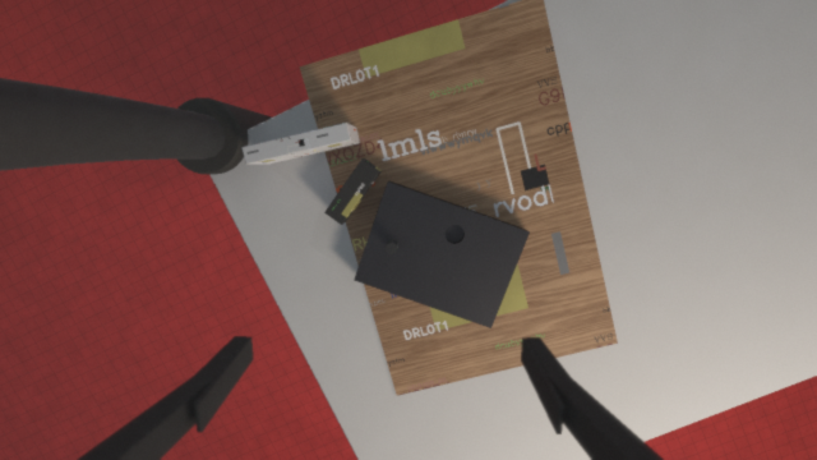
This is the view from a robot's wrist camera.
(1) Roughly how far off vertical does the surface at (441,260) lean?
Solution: around 90 deg
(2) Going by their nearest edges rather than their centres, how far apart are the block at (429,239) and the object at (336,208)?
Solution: around 1.4cm
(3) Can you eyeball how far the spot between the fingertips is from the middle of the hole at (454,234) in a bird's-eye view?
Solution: around 5.3cm
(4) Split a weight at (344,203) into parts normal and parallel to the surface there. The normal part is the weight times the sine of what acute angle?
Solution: around 89 deg
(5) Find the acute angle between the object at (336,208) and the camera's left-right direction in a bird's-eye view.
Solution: around 54 deg
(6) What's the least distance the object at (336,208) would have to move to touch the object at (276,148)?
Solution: around 2.0cm
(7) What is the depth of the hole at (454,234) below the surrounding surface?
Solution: around 1.1cm
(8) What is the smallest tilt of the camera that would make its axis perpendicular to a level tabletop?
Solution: around 9 deg
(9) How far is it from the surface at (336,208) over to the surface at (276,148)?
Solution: around 9.6cm
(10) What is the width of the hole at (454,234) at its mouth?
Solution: around 2.3cm
